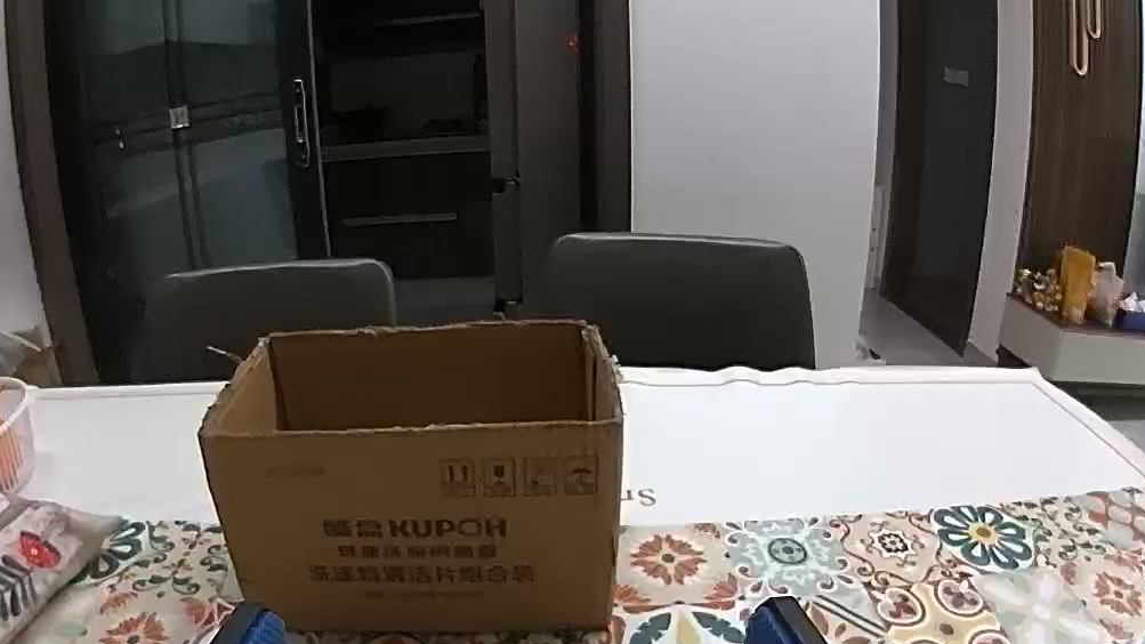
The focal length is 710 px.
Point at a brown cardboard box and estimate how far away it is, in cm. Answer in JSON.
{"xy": [390, 477], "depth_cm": 36.2}
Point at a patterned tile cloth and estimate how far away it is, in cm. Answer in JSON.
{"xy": [1070, 632], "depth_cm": 36.1}
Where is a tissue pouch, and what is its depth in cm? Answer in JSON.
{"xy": [17, 554], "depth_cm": 40.9}
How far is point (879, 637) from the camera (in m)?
0.392
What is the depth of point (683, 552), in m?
0.489
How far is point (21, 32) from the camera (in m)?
1.271
